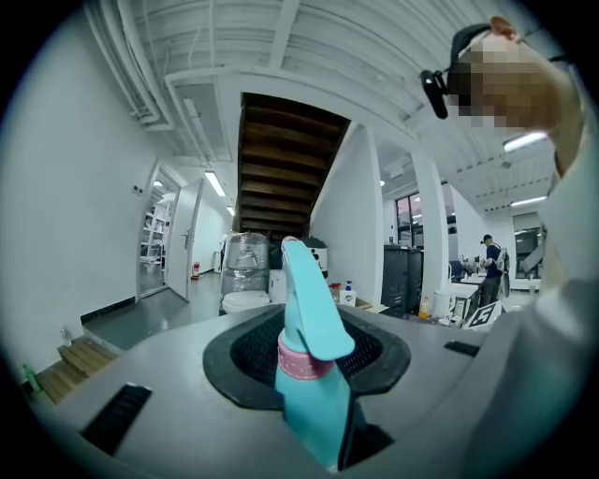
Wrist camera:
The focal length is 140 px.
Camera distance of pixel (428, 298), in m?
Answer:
Around 0.798 m
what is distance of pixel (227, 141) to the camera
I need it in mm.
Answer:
Around 1650 mm
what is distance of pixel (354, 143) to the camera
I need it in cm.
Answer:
Around 150.6 cm
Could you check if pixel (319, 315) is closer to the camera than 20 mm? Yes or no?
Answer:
No
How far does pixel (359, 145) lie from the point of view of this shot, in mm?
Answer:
Around 1408 mm
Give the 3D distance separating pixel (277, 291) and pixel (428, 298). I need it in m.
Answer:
Around 1.273 m
